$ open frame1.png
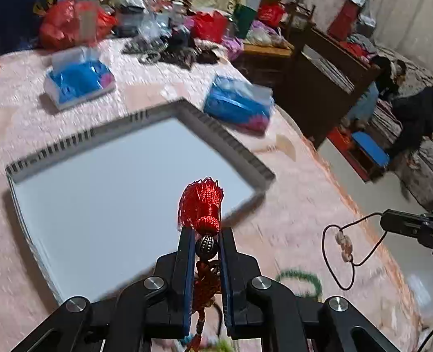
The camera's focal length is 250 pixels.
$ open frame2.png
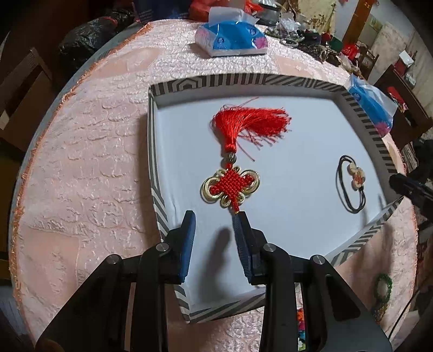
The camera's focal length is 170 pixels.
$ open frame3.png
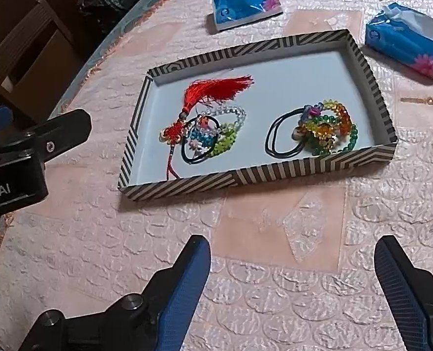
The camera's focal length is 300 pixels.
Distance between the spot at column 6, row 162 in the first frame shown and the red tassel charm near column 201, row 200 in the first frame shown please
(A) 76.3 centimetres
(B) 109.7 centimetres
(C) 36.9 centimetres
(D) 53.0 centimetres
C
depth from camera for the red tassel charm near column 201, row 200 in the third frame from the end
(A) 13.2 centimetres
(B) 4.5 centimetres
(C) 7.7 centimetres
A
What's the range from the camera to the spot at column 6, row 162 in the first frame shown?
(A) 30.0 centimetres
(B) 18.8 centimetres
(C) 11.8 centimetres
A
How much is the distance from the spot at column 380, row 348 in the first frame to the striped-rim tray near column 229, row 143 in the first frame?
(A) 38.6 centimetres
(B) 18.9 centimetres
A
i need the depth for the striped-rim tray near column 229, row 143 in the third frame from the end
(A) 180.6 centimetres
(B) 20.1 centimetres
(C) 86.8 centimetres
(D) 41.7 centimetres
D
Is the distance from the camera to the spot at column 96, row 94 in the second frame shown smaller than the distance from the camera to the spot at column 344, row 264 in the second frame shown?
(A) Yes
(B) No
B
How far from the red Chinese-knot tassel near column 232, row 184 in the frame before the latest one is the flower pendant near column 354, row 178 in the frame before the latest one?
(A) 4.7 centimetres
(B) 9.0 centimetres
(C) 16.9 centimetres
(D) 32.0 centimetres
C
